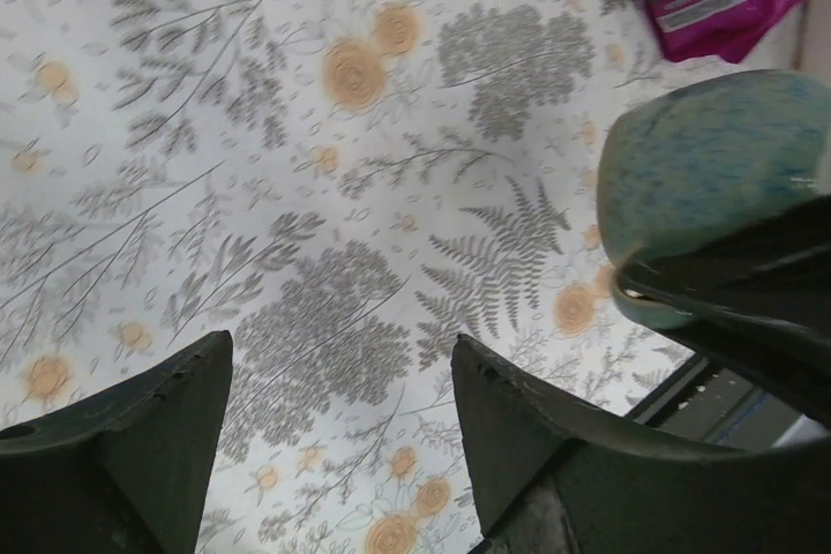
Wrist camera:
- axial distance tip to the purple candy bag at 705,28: 280 mm.
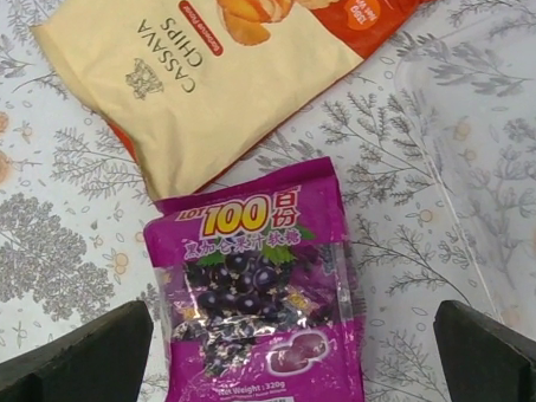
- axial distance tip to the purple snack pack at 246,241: 126 mm.
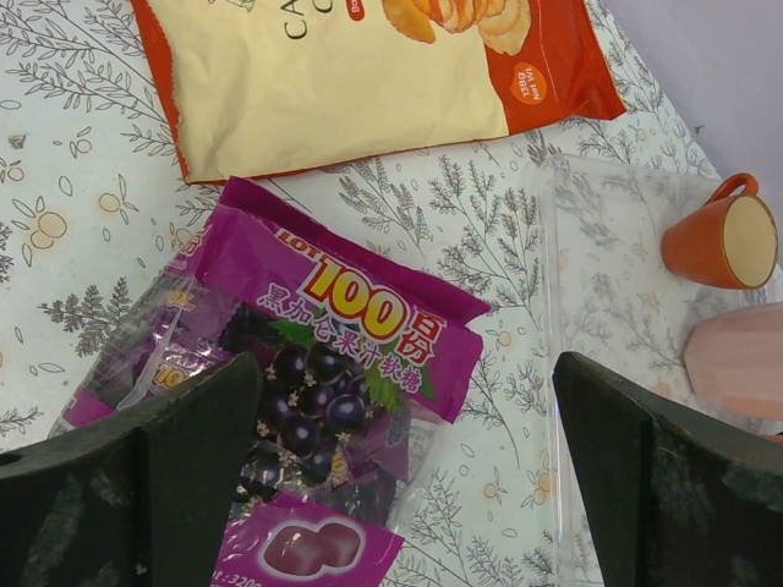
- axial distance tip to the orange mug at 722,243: 165 mm.
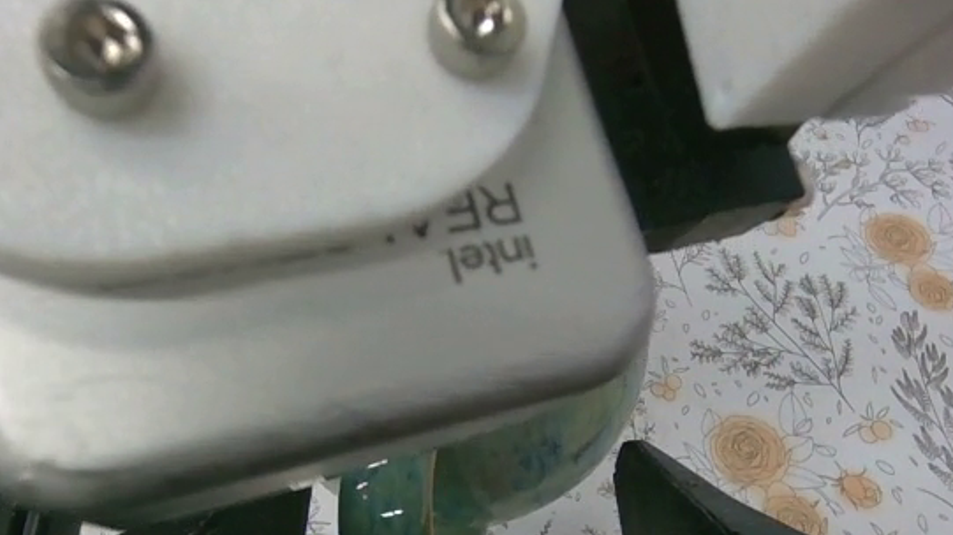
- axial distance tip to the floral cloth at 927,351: 189 mm.
